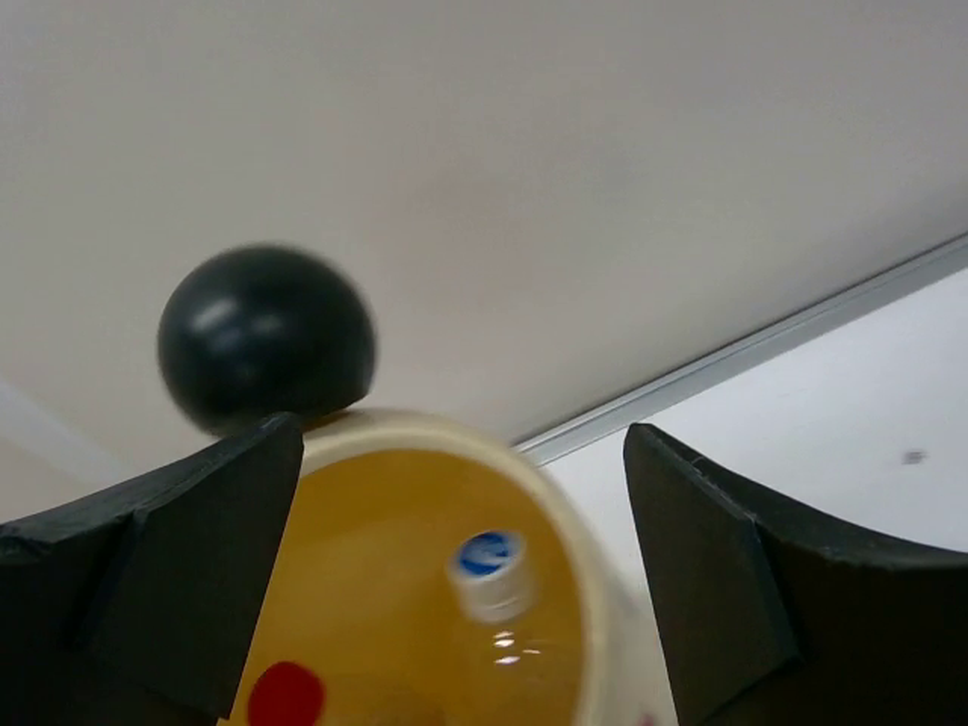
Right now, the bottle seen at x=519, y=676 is 5 inches from the gripper tips.
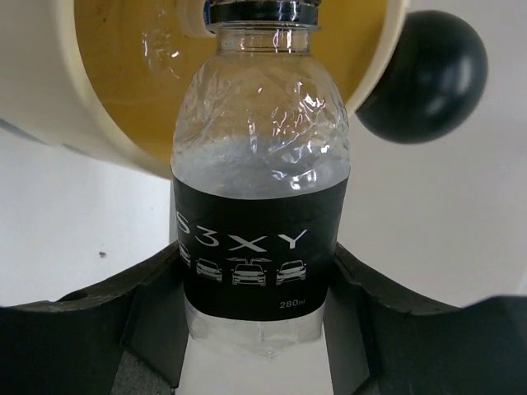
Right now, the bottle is 3 inches from the gripper tips.
